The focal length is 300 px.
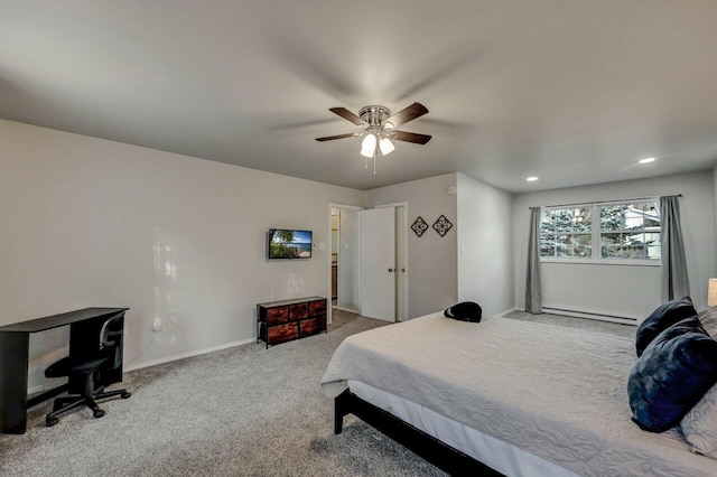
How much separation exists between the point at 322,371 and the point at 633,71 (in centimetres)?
349

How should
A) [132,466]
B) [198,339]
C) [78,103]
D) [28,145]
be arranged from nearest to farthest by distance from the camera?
[132,466] → [78,103] → [28,145] → [198,339]

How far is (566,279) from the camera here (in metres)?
5.50

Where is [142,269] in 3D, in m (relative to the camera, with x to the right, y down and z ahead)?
(-2.43, 0.35, 3.33)

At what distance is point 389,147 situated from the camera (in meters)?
2.45

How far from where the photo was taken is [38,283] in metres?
2.75

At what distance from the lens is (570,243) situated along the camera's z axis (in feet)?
18.2

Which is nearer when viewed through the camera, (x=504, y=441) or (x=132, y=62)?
(x=504, y=441)

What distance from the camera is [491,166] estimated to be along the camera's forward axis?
4.11m

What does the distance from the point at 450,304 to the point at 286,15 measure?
4004 mm

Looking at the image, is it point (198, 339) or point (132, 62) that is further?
point (198, 339)

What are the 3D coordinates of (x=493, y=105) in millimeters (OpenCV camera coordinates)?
(1075, -1058, 2355)

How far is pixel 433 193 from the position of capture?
470 centimetres

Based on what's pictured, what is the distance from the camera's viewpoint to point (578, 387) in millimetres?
1459

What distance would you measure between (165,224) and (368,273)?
129 inches

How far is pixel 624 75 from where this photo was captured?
1.91 m

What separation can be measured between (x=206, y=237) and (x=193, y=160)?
0.98m

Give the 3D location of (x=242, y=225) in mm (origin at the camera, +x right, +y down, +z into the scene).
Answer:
(-1613, -179, 4113)

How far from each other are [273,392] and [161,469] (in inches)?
40.1

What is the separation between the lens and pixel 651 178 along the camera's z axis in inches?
184

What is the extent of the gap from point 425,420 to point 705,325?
188cm

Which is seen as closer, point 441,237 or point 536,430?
point 536,430

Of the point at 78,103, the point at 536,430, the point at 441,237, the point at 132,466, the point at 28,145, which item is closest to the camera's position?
the point at 536,430
